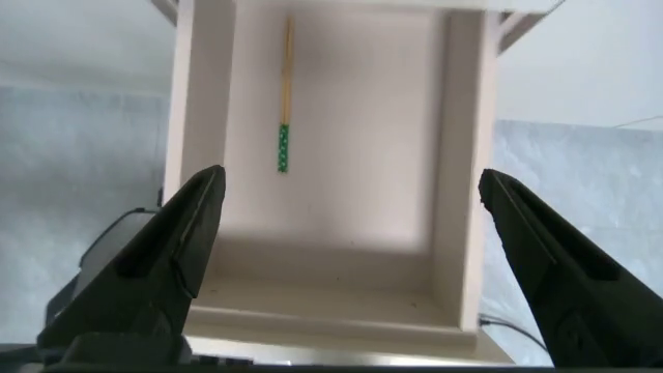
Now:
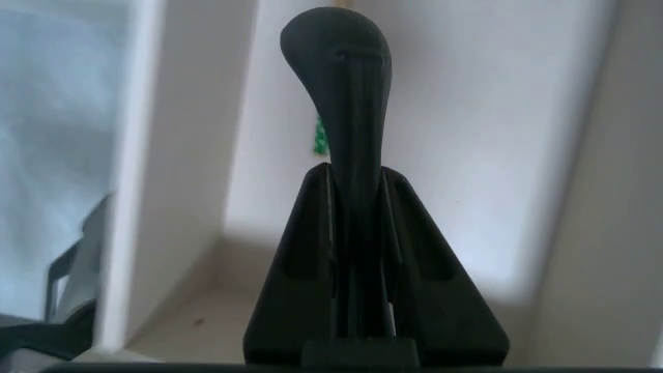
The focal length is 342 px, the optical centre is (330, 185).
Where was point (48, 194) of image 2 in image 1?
[26, 249]
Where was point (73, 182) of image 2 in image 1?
[53, 234]
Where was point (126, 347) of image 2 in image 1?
hidden
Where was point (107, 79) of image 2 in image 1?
[84, 138]
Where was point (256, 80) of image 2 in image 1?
[235, 126]
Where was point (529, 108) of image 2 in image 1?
[415, 128]
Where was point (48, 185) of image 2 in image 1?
[26, 241]
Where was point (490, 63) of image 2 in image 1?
[386, 103]
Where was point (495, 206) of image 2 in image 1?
[404, 193]
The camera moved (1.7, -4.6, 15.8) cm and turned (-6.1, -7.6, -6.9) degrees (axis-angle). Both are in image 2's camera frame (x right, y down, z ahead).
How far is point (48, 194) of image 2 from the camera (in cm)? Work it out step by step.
Same point in image 1: (26, 249)
Lens distortion: small
With the camera's turn undone = (26, 249) rotated by (6.1, 7.6, 6.9) degrees = (98, 177)
Disparity in x = 98 - 48 = 50 px
Pixels from centre = 98 - 330 = -232 px
Depth = (focal length * move right - pixels from centre * move ahead) / disparity = (342 * 1.7 - (-232) * 15.8) / 50 = (581.4 - (-3665.6)) / 50 = 4247 / 50 = 84.9 cm
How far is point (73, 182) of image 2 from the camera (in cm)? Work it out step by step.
Same point in image 1: (53, 234)
Lens distortion: small
With the camera's turn undone = (53, 234) rotated by (6.1, 7.6, 6.9) degrees = (121, 167)
Disparity in x = 121 - 73 = 48 px
Pixels from centre = 121 - 330 = -209 px
Depth = (focal length * move right - pixels from centre * move ahead) / disparity = (342 * 1.7 - (-209) * 15.8) / 48 = (581.4 - (-3302.2)) / 48 = 3883.6 / 48 = 80.9 cm
